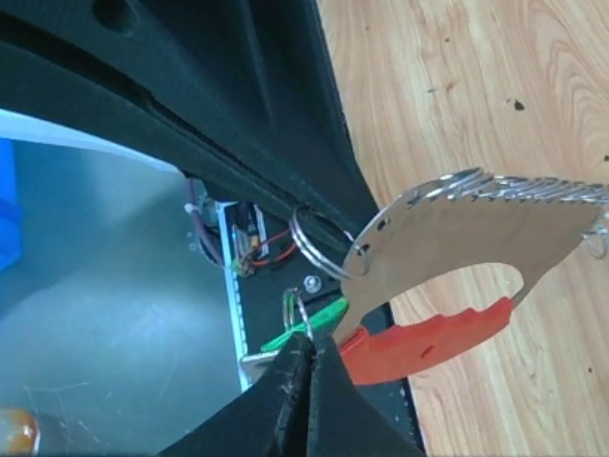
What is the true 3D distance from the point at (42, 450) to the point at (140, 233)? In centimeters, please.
Estimated: 21.7 centimeters.
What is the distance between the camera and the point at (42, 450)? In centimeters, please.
58.4 centimeters, roughly.
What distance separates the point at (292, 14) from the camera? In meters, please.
0.184 meters from the camera.
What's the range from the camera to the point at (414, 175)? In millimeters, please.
Around 474 millimeters.
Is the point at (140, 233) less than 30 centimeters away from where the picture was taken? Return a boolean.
False
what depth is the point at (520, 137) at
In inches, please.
17.3 inches.
